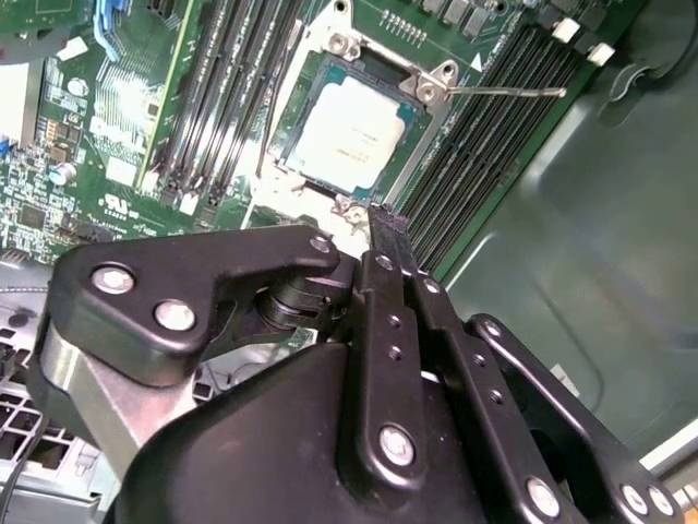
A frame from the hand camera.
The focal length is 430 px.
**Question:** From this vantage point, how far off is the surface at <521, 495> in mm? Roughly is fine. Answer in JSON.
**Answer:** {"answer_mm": 65}

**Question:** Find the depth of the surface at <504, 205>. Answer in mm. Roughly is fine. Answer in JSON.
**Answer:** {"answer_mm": 233}

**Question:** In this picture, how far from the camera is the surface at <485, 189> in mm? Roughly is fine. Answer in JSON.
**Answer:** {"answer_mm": 229}

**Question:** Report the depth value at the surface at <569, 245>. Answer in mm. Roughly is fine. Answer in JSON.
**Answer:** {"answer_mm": 183}

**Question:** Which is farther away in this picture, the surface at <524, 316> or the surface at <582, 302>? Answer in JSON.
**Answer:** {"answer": "surface at <524, 316>"}

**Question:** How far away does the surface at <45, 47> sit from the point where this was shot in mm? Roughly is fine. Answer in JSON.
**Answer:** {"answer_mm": 154}

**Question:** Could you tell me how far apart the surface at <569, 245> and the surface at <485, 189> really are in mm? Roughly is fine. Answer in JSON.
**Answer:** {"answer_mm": 60}

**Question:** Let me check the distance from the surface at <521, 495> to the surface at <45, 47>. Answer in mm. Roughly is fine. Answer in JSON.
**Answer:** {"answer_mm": 197}

